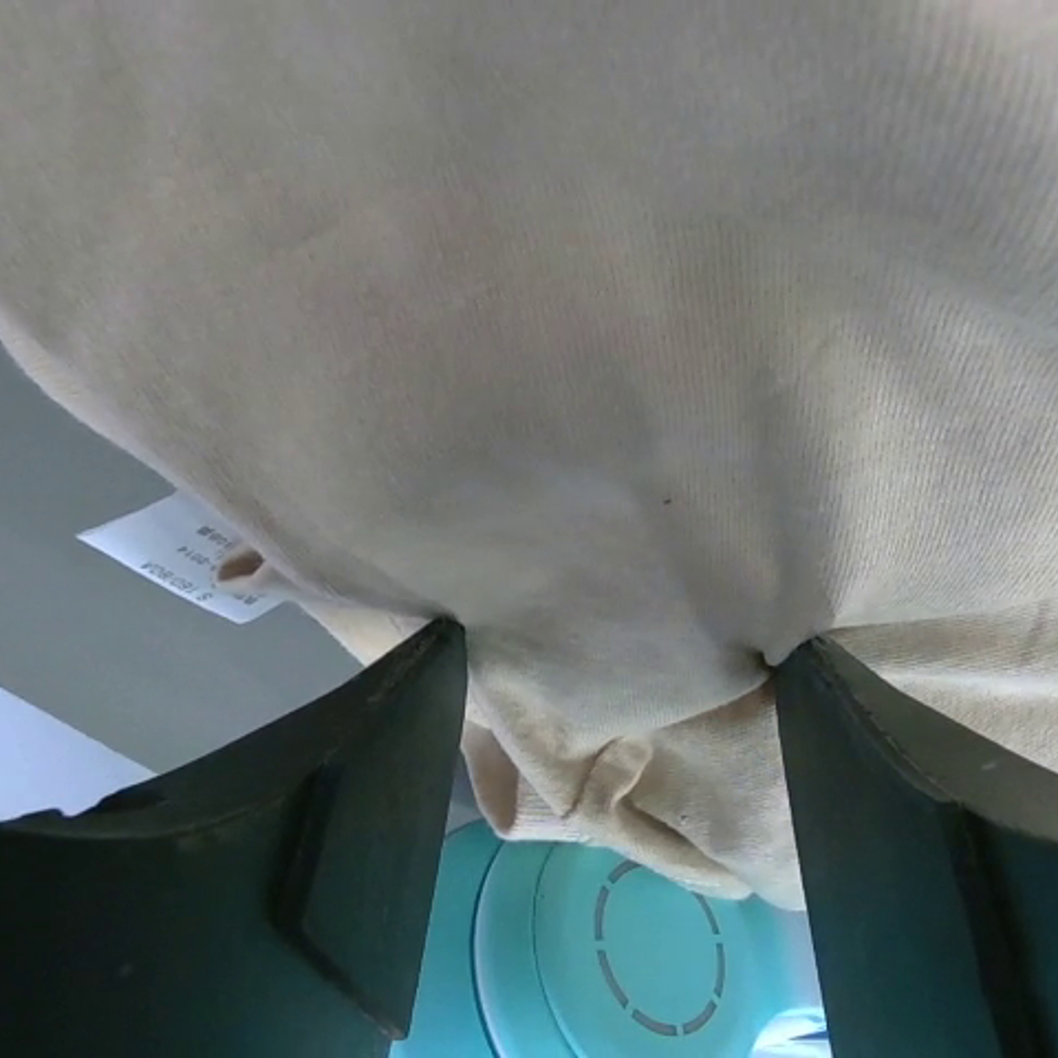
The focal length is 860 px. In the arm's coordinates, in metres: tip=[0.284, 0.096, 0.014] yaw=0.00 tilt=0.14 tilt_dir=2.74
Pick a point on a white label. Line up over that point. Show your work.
White label: pixel (173, 541)
Going straight down, the gripper lands at: (614, 641)
Error right in the image: about -0.076 m
Error up in the image: about 0.014 m
Image right, in the arm's axes = (cos(yaw), sin(yaw)) = (cos(0.00), sin(0.00)) = (1.000, 0.000)
Image up, in the arm's axes = (-sin(yaw), cos(yaw)) = (0.000, 1.000)
Move = error right * image right + error up * image up = -0.076 * (1.000, 0.000) + 0.014 * (0.000, 1.000) = (-0.076, 0.014) m
Target = tip + move = (0.284, 0.096) + (-0.076, 0.014) = (0.208, 0.110) m
Distance to move = sqrt((-0.076)^2 + 0.014^2) = 0.077 m
Lined up already (within 0.02 m)? 0.077 >= 0.02, so no
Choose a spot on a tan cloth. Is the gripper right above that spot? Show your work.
Tan cloth: pixel (657, 340)
Going straight down, the gripper lands at: (614, 641)
Error right in the image: about 0.007 m
Error up in the image: about 0.062 m
Image right, in the arm's axes = (cos(yaw), sin(yaw)) = (cos(0.00), sin(0.00)) = (1.000, 0.000)
Image up, in the arm's axes = (-sin(yaw), cos(yaw)) = (0.000, 1.000)
Move = error right * image right + error up * image up = 0.007 * (1.000, 0.000) + 0.062 * (0.000, 1.000) = (0.007, 0.062) m
Target = tip + move = (0.284, 0.096) + (0.007, 0.062) = (0.291, 0.158) m
Distance to move = sqrt(0.007^2 + 0.062^2) = 0.062 m
Lined up (within 0.02 m)? 0.062 >= 0.02, so no
